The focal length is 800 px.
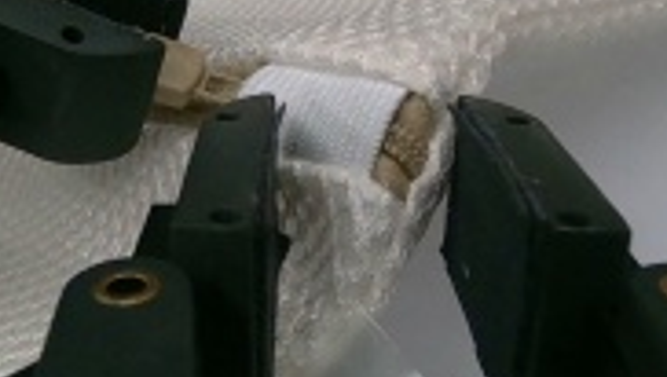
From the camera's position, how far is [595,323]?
0.248ft

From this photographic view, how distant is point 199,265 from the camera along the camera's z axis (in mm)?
70

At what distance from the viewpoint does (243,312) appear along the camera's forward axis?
7.1cm

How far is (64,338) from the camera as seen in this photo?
6.1 centimetres

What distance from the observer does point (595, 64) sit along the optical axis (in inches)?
8.16

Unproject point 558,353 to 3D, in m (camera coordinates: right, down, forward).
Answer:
(0.021, 0.015, 0.077)

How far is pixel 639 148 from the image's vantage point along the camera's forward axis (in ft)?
0.622

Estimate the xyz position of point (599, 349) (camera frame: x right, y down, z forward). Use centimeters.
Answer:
(2.5, 1.5, 7.7)

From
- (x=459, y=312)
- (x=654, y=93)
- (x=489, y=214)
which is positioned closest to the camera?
(x=489, y=214)

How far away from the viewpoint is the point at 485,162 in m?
0.087

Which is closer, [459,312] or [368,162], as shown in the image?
[368,162]

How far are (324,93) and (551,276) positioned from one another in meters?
0.041

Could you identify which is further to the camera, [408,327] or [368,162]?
[408,327]

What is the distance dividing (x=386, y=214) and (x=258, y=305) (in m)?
0.027

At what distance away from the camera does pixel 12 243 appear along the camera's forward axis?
0.165 m

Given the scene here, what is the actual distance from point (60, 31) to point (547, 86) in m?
0.137

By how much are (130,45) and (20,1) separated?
0.051 feet

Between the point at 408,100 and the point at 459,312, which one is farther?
the point at 459,312

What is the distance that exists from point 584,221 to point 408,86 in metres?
0.040

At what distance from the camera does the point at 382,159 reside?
9.7 cm

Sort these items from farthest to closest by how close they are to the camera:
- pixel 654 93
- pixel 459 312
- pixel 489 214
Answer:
pixel 654 93
pixel 459 312
pixel 489 214

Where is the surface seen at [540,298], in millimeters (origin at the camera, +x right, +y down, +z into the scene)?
(19, 10, 75)
